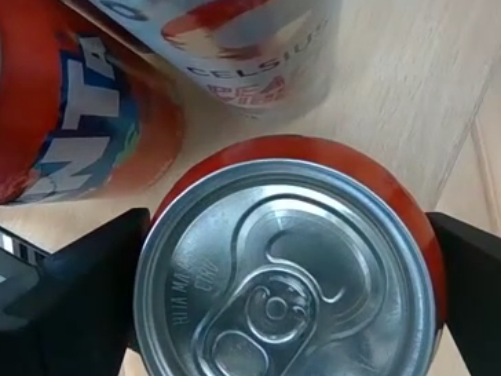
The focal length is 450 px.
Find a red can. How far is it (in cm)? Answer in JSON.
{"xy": [286, 270], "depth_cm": 8.3}
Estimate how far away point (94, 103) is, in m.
0.118
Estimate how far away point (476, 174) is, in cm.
32.2
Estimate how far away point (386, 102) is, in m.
0.193
